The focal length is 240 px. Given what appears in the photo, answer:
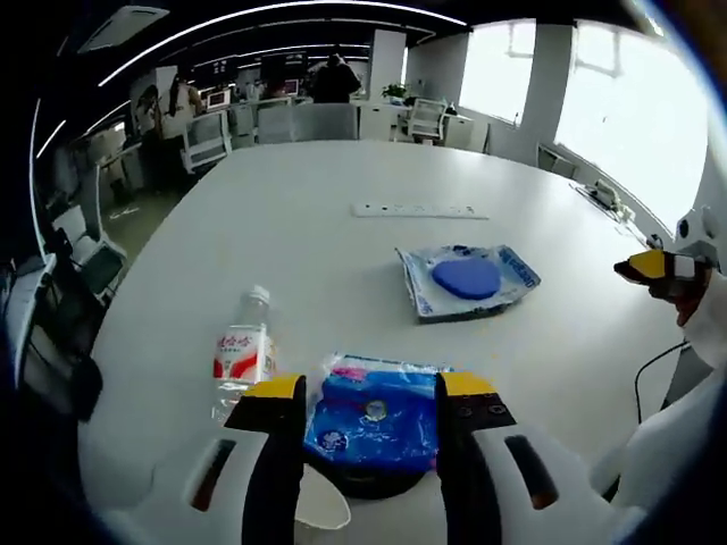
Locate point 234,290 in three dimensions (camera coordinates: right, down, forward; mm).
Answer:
(-178, 26, 278)

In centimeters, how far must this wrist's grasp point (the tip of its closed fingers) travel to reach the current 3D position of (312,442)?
8.0

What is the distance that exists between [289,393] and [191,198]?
61.8cm

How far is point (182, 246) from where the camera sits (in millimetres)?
331

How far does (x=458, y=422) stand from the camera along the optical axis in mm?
70

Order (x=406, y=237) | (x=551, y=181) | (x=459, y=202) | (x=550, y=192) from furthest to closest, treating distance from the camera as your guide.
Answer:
(x=551, y=181) → (x=550, y=192) → (x=459, y=202) → (x=406, y=237)

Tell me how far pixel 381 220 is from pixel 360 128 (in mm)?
2810

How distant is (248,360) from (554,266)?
1.684ft

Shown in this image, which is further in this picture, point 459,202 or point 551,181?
point 551,181

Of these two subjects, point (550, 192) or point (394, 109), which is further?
point (394, 109)

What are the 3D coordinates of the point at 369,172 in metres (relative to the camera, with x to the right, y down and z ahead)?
(-0.002, -0.259, 0.595)

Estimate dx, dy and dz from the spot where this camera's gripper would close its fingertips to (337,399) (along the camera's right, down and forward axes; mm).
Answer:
(-22, 45, 35)

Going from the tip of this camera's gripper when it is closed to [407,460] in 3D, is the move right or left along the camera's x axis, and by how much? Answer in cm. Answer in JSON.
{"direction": "right", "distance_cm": 2.8}

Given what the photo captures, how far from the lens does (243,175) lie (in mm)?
563

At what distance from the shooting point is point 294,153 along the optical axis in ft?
2.302

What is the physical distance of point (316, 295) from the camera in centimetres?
28.4

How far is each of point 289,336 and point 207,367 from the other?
0.102 metres

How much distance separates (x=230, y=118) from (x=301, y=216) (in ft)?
15.931

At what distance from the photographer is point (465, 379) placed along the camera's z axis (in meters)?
0.099

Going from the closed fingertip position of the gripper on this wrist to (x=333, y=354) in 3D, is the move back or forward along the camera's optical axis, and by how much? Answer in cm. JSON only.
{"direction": "forward", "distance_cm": 10.6}

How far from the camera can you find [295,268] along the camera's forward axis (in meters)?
0.316

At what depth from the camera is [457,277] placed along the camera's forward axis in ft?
1.012

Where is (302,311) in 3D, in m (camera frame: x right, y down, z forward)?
(-0.078, 0.047, 0.266)

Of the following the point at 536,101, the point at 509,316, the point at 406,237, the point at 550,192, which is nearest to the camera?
the point at 509,316

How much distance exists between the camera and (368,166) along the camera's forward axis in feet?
2.051

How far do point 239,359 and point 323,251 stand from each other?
0.213 metres

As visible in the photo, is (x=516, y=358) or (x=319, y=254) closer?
(x=516, y=358)
